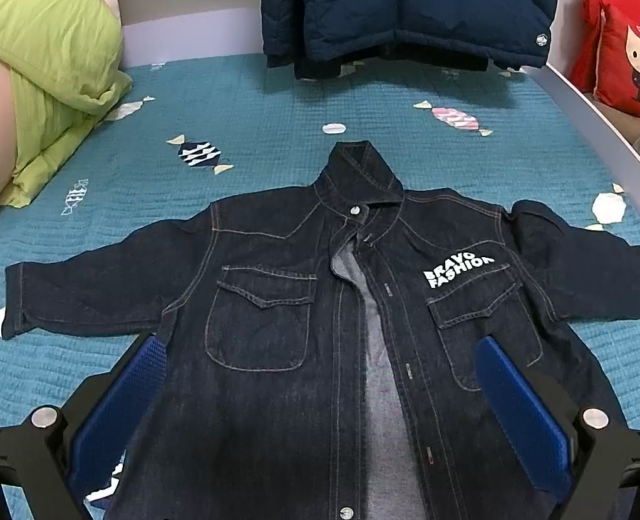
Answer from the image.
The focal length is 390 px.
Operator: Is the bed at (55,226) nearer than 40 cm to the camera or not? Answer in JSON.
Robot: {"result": false}
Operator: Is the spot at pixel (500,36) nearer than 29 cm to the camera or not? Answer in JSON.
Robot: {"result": false}
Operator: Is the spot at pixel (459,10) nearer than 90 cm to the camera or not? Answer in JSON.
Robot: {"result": true}
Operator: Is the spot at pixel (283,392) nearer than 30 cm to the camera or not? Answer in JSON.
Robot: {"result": false}
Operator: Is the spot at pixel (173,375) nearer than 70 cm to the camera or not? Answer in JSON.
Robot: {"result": true}
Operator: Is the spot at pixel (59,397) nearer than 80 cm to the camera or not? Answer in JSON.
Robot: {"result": true}
